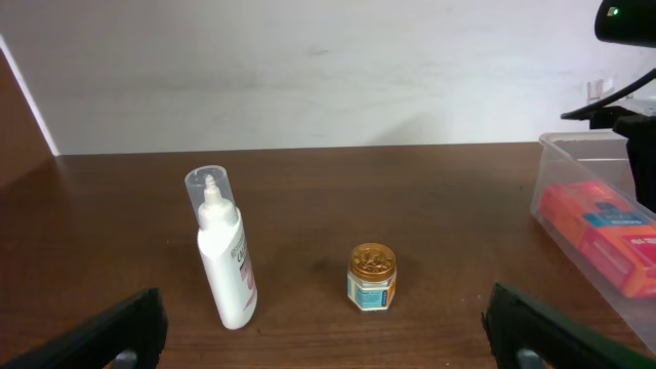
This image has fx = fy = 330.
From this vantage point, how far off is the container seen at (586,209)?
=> 31.8cm.
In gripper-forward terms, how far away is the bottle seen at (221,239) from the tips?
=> 12.7cm.
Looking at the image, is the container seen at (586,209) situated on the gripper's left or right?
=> Right.
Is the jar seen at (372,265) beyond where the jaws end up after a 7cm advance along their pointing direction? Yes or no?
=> Yes.
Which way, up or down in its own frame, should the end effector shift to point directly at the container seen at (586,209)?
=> Down.
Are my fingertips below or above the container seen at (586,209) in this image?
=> Below.
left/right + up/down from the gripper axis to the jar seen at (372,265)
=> 3.7cm right, then 11.4cm down.
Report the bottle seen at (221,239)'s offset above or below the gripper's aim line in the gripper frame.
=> 6.9cm down.
